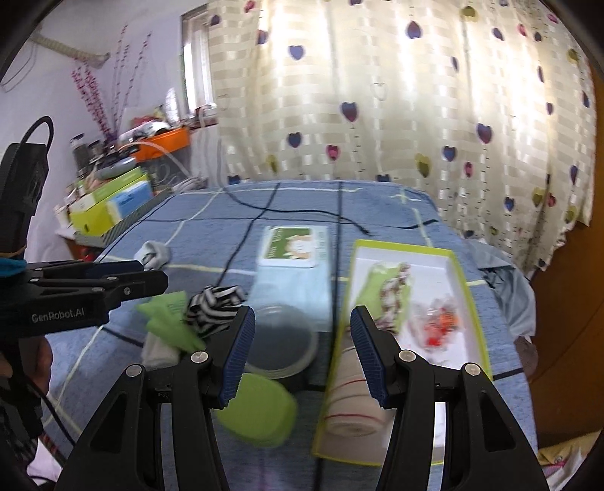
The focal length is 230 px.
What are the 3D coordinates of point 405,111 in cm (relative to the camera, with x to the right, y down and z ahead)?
(29.6, -40.0, 51.9)

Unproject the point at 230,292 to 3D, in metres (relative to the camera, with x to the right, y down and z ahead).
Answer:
(-0.075, 0.042, 0.238)

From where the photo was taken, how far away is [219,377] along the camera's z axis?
0.224 ft

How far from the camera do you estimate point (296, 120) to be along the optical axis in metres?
0.579

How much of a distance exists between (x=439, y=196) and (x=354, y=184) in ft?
0.965

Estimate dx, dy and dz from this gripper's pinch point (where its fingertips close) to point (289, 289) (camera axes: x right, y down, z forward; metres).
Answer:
(-0.012, 0.000, 0.103)

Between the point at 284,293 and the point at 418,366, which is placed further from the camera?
the point at 284,293

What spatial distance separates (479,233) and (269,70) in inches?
34.55

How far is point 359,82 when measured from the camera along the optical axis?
0.500 metres

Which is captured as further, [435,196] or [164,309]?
[435,196]

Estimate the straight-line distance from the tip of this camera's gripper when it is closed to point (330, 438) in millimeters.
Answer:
111

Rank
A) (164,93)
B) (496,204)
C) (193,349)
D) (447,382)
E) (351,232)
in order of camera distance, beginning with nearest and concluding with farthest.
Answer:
(447,382) < (193,349) < (351,232) < (496,204) < (164,93)

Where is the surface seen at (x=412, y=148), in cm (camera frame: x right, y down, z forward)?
(33.3, -31.3, 58.6)

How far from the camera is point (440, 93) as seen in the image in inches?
16.97

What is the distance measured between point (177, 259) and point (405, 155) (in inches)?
25.70

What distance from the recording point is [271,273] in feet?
0.772

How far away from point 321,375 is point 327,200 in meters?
0.405

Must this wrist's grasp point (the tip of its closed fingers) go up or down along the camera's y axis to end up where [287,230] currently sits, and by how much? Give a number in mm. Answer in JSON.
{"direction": "up", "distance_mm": 66}

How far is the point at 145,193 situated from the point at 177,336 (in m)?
0.549

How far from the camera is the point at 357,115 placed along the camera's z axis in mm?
578

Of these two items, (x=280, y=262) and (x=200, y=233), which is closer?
(x=280, y=262)

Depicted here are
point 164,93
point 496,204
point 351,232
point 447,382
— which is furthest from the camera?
point 164,93

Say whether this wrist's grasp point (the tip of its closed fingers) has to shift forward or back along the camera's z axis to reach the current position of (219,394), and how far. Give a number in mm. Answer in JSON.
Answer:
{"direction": "back", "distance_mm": 66}

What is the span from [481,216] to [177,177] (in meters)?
1.147

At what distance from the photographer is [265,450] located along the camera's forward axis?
0.143 m

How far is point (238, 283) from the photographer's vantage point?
31.8 centimetres

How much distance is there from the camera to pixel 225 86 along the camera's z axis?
1.685ft
